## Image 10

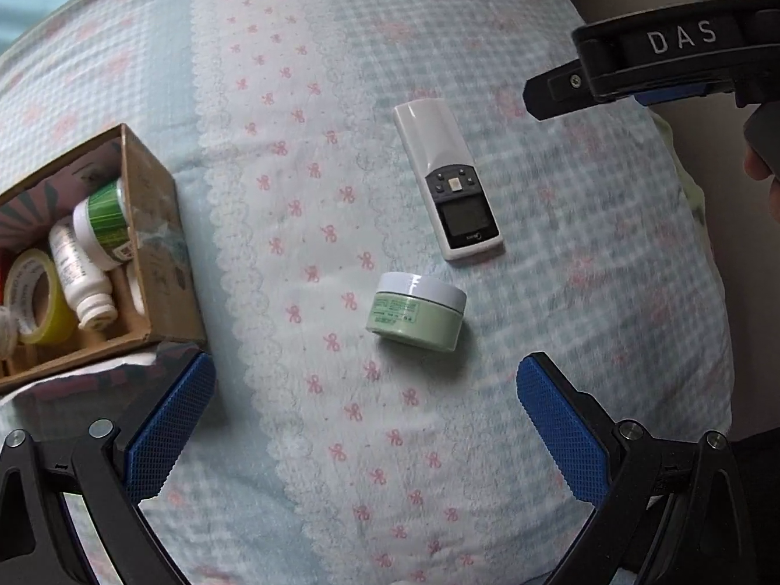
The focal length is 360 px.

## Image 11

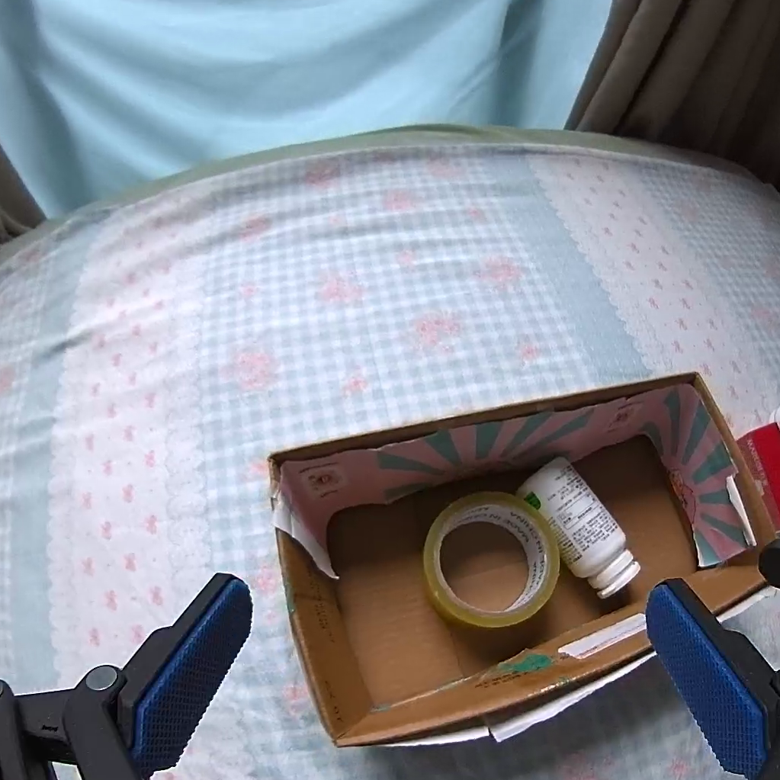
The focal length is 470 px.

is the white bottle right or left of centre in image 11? right
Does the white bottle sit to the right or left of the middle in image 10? left
